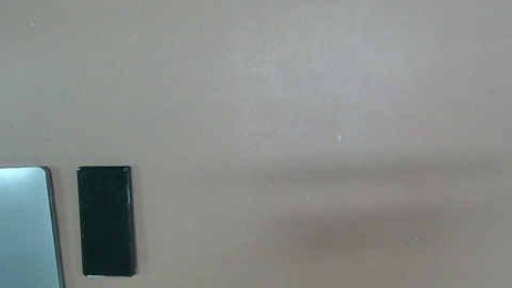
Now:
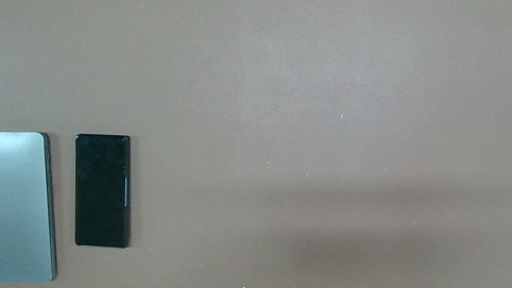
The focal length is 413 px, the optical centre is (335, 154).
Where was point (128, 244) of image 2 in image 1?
[135, 272]
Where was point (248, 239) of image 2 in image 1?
[253, 262]
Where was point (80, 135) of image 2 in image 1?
[81, 168]
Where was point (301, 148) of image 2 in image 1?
[301, 170]
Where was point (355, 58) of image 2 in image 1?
[350, 79]
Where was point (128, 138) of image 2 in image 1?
[128, 168]
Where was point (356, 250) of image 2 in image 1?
[360, 267]
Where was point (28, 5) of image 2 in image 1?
[21, 41]
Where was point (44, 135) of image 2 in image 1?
[45, 169]
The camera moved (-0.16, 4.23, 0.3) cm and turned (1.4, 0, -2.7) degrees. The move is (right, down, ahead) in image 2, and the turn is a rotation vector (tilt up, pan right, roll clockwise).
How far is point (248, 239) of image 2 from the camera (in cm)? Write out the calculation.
Same point in image 1: (253, 262)
Lens distortion: small
Corrected for the turn = (253, 262) rotated by (-1.4, 0, 2.7) degrees = (247, 269)
Disparity in y = 269 - 239 = 30 px
Pixels from centre = 269 - 154 = 115 px
Depth = (focal length * move down - pixels from centre * move ahead) / disparity = (413 * 4.23 - 115 * 0.3) / 30 = (1746.99 - 34.5) / 30 = 1712.49 / 30 = 57.1 cm
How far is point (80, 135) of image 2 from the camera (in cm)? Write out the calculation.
Same point in image 1: (81, 168)
Lens distortion: small
Corrected for the turn = (81, 168) rotated by (-1.4, 0, 2.7) degrees = (80, 166)
Disparity in y = 166 - 135 = 31 px
Pixels from centre = 166 - 154 = 12 px
Depth = (focal length * move down - pixels from centre * move ahead) / disparity = (413 * 4.23 - 12 * 0.3) / 31 = (1746.99 - 3.6) / 31 = 1743.39 / 31 = 56.2 cm
